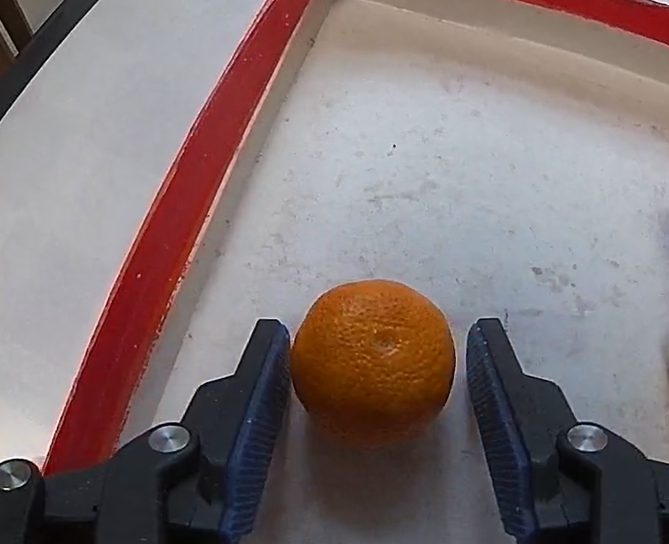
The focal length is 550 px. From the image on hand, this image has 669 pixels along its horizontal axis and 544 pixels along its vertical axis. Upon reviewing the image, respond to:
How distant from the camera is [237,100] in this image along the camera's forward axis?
5.29 inches

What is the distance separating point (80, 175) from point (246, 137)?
49 millimetres

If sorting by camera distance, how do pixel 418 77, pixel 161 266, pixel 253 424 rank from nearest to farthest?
1. pixel 253 424
2. pixel 161 266
3. pixel 418 77

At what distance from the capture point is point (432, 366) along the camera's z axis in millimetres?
103

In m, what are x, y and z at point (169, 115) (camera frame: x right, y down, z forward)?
(-0.049, -0.045, 0.152)

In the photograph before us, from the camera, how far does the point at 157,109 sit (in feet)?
0.494

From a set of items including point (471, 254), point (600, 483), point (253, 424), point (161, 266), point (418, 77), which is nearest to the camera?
point (600, 483)

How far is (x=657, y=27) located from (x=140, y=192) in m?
0.174

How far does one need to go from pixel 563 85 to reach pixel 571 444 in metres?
0.132

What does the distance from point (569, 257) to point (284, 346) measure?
8.2 centimetres

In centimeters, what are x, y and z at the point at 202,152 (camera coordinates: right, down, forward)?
(-3.2, -2.8, 12.5)

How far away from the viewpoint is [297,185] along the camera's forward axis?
0.150 meters

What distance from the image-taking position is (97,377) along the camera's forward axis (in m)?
0.105

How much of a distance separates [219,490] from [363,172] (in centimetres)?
10.0

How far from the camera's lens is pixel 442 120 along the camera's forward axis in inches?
6.22

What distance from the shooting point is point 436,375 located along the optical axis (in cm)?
10.4

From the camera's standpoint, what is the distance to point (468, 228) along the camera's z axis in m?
0.145

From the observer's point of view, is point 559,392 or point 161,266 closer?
point 559,392

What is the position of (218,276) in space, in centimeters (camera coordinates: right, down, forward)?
(-3.0, 0.2, 14.0)

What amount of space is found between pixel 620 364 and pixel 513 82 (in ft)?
0.314

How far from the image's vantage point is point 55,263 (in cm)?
13.2

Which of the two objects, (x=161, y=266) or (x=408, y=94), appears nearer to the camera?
(x=161, y=266)
